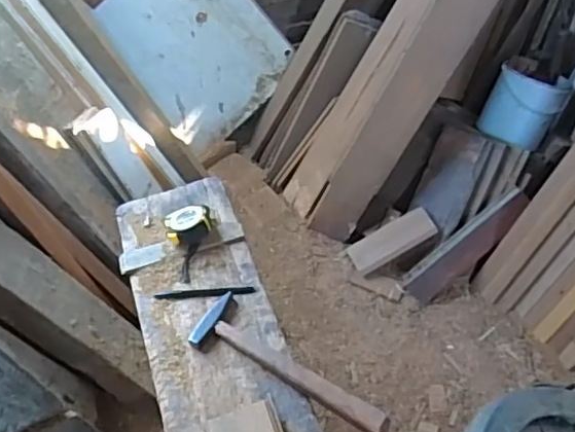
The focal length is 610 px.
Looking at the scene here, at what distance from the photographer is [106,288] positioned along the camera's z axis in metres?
1.246

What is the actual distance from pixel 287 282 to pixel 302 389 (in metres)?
0.760

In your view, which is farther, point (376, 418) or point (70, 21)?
point (70, 21)

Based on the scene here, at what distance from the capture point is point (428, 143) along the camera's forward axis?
5.193ft

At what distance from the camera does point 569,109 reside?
5.175ft

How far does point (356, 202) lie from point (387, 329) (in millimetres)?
322

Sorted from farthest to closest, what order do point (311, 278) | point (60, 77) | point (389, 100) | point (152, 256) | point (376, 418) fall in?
1. point (311, 278)
2. point (389, 100)
3. point (60, 77)
4. point (152, 256)
5. point (376, 418)

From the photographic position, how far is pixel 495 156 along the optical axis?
59.70 inches

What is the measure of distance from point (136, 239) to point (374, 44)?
837 mm

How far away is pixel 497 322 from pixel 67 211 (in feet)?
3.459

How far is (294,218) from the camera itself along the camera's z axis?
1.650 metres

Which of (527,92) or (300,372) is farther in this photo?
(527,92)

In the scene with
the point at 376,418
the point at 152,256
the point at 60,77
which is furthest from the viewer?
the point at 60,77

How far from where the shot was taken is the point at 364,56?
4.974 ft

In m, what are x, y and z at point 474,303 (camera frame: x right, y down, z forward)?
(0.468, 0.217, 1.574)

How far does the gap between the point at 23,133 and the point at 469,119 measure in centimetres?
118.9

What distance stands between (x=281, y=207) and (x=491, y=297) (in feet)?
1.910

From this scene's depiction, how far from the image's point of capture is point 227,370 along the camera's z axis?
2.744 feet

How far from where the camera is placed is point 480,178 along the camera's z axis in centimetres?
153.2

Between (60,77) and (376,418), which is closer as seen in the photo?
(376,418)

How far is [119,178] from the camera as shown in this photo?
1.343m

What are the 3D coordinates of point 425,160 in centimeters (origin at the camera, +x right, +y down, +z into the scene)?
(35.9, -14.7, 159.7)

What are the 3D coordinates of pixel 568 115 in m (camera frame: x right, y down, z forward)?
(0.722, -0.262, 1.578)
